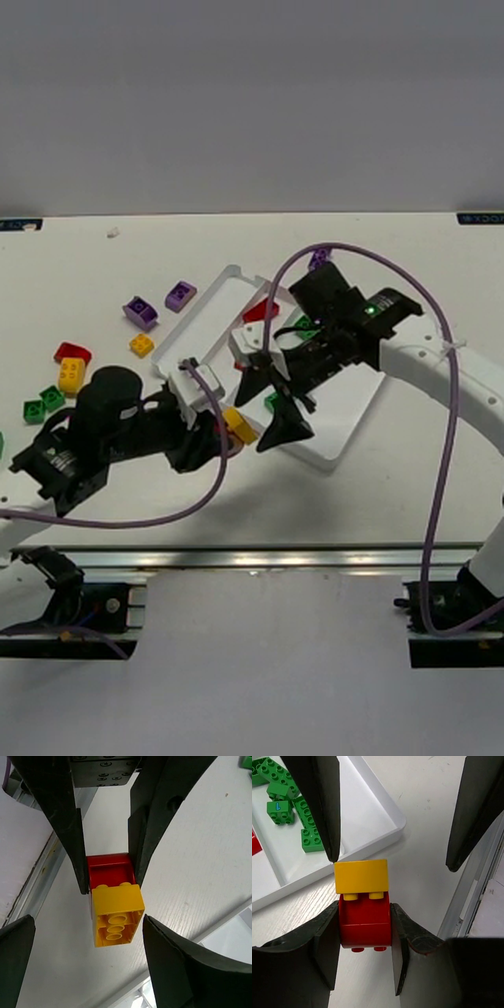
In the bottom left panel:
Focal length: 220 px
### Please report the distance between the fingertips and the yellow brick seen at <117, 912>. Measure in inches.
0.9 inches

